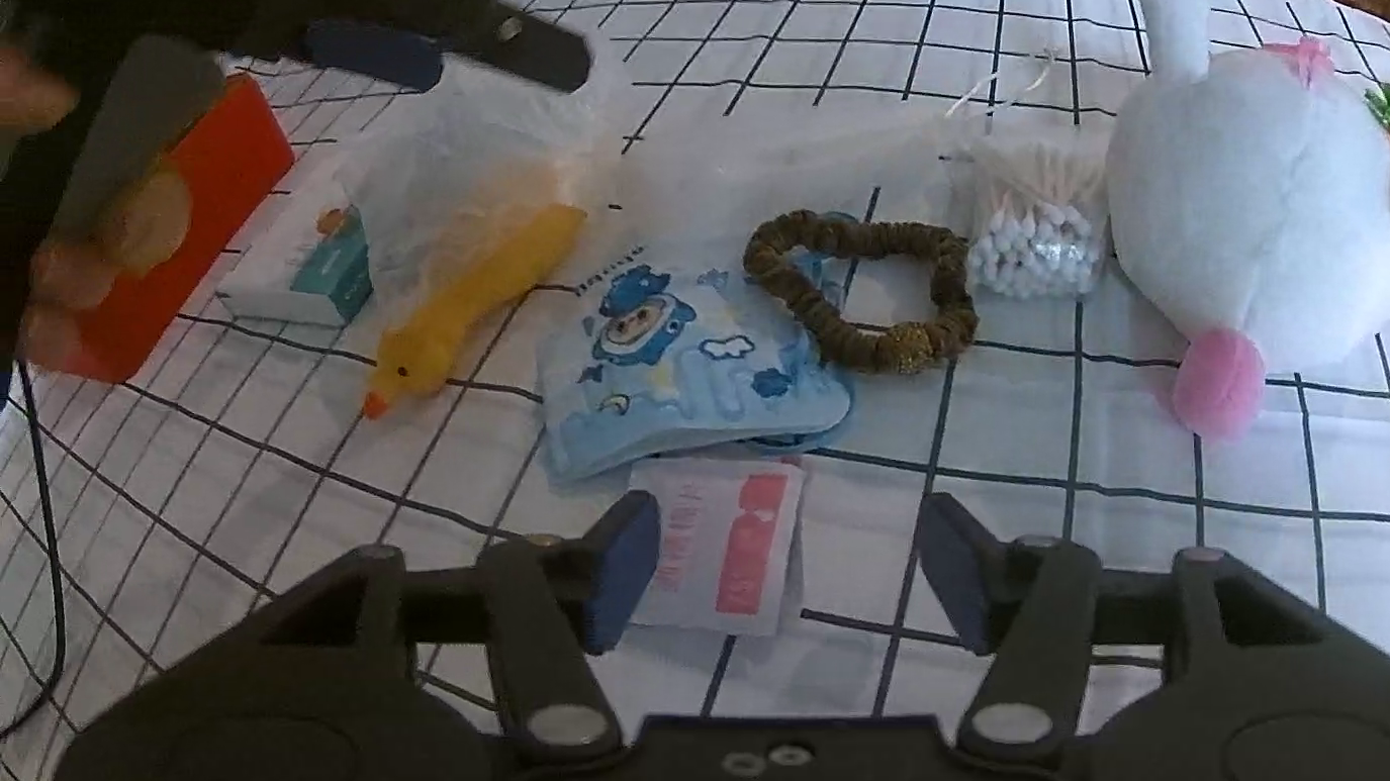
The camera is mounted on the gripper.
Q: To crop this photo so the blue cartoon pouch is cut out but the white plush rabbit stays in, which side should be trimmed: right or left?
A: left
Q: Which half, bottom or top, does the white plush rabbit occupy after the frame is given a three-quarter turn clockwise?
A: top
